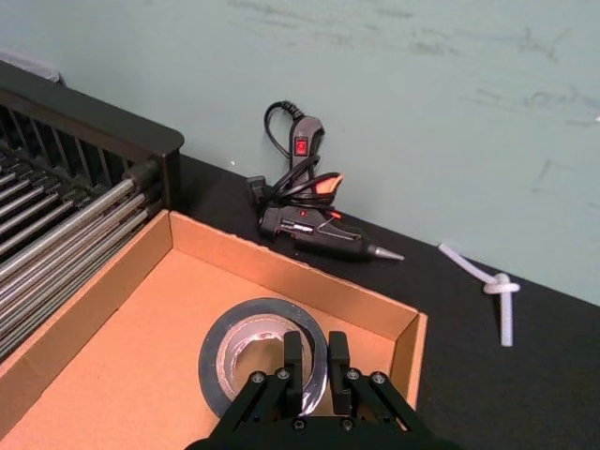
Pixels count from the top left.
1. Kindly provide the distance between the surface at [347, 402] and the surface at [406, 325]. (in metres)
0.115
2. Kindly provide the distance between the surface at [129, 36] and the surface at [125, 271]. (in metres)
0.224
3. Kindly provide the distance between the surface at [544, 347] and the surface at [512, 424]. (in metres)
0.078
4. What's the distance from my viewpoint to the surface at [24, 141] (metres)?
0.309
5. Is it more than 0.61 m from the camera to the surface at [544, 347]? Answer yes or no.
No.
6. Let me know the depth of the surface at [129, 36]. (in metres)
0.332
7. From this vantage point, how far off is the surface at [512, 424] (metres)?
0.240
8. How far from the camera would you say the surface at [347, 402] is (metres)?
0.153
